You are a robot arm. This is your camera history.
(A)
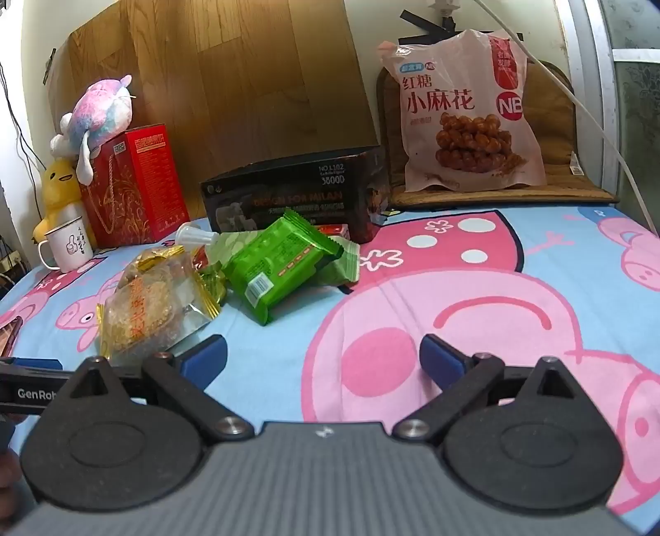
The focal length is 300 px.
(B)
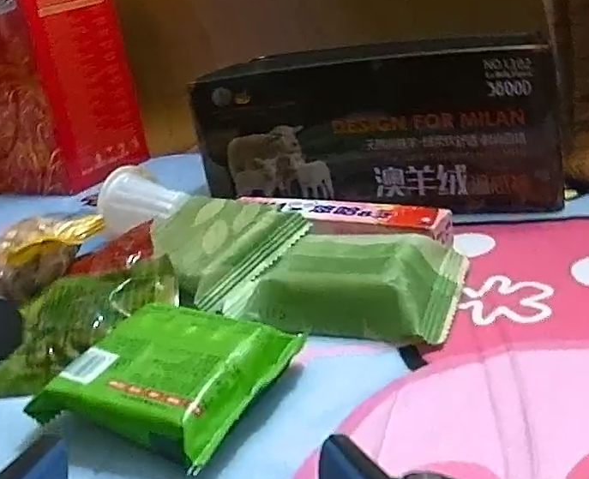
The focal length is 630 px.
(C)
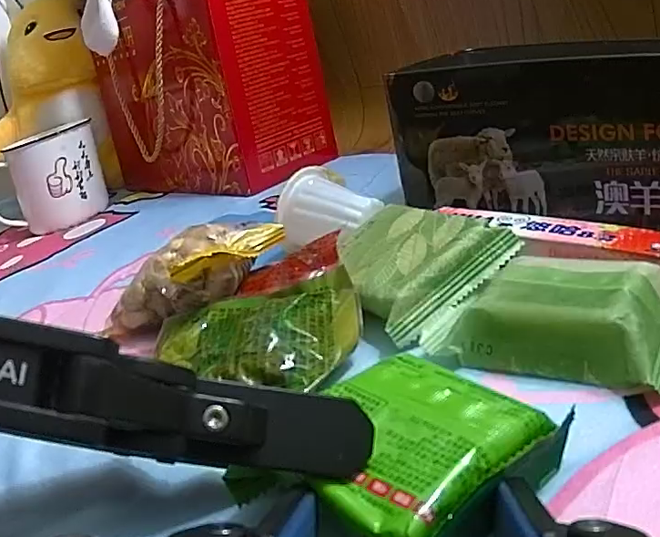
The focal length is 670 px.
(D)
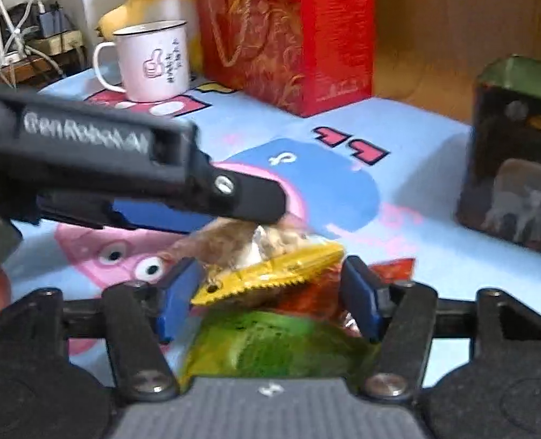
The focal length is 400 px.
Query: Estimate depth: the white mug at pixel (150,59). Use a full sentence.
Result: The distance between the camera and the white mug at pixel (150,59) comes out to 40.4 centimeters.
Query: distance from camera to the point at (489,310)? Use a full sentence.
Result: Seen from the camera, the point at (489,310) lies at a depth of 8.0 centimeters.
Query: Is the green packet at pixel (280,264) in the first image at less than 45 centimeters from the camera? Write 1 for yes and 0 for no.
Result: 1
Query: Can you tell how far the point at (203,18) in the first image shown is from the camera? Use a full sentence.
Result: In camera coordinates, the point at (203,18) in the first image shown has a depth of 38.4 centimeters.
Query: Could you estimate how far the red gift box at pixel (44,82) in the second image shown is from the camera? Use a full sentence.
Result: The distance between the lens and the red gift box at pixel (44,82) in the second image shown is 48.0 centimeters.
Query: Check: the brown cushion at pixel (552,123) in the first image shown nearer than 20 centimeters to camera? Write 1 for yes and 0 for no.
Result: 0
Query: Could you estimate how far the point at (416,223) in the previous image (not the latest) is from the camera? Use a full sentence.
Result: The distance from the camera to the point at (416,223) in the previous image (not the latest) is 28.0 centimeters.
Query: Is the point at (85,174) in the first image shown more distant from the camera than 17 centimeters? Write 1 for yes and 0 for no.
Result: 1
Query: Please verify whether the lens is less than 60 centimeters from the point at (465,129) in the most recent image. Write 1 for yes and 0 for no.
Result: 1
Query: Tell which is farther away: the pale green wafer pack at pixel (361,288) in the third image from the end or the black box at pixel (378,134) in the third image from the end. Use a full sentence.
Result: Between the pale green wafer pack at pixel (361,288) in the third image from the end and the black box at pixel (378,134) in the third image from the end, the greater distance from the camera belongs to the black box.
